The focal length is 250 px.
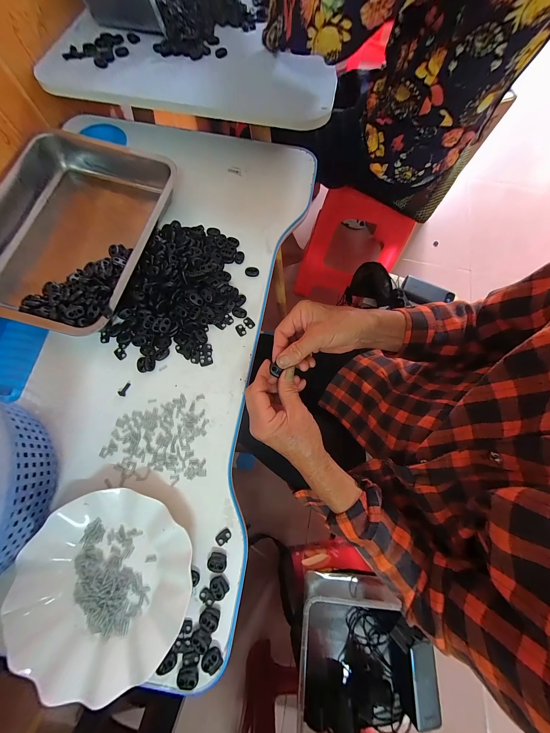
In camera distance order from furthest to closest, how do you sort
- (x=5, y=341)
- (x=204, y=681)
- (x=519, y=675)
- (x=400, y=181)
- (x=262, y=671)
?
(x=262, y=671) → (x=400, y=181) → (x=5, y=341) → (x=204, y=681) → (x=519, y=675)

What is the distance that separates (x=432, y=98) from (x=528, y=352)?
1.784 ft

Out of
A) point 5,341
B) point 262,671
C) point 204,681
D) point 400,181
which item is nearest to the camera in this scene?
point 204,681

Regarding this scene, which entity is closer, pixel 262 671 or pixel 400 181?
pixel 400 181

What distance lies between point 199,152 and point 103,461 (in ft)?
1.835

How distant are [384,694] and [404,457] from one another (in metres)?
0.540

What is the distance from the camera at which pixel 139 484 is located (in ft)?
1.018

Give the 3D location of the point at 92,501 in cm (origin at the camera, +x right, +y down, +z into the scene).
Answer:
(-21.5, 15.9, 29.1)

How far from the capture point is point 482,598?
0.221m

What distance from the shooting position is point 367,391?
1.410 feet

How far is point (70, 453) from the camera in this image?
12.52 inches

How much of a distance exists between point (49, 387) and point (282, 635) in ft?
3.543

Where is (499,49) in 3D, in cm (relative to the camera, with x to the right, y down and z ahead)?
(36.7, -52.0, 40.4)

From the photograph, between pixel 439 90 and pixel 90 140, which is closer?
pixel 90 140

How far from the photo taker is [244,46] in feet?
1.475

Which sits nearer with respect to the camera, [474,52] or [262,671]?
[474,52]

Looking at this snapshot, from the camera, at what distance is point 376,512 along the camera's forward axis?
0.289m

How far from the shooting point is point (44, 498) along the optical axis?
278mm

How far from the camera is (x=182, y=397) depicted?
34.1cm

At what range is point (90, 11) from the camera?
43.4 cm

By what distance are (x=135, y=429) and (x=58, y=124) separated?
0.593 m

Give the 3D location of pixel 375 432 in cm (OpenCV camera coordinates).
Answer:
(15.8, 10.4, 38.8)

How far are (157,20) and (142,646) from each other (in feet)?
2.954
